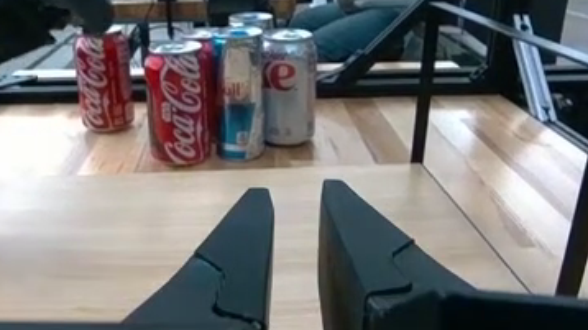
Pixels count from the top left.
lens-to-spot at pixel (22, 209) distance:
38.3 centimetres
the spot at pixel (357, 17) distance from lens:
197.1 centimetres
foreground pick, the spot at pixel (439, 133) vs the spot at pixel (429, 197):
The spot at pixel (429, 197)
lens-to-spot at pixel (40, 291) distance:
30.2 centimetres
farthest of the spot at pixel (314, 192) and the spot at pixel (337, 255):
The spot at pixel (314, 192)
d(the spot at pixel (357, 17), the spot at pixel (22, 209)):
174.6 centimetres
